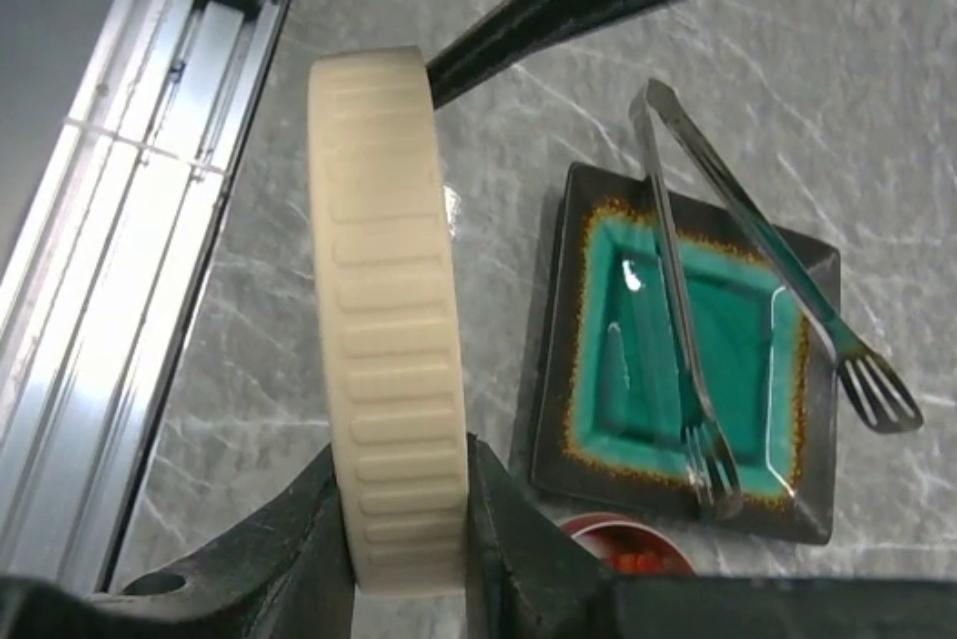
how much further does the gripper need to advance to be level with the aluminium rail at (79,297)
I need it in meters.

Looks like 0.18 m.

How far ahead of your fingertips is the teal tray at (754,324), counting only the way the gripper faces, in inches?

Still 10 in.

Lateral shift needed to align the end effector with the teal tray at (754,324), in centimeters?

Estimate: 22 cm right.

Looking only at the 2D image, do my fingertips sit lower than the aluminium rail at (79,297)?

Yes.

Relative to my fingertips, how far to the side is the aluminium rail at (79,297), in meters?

0.18 m left.

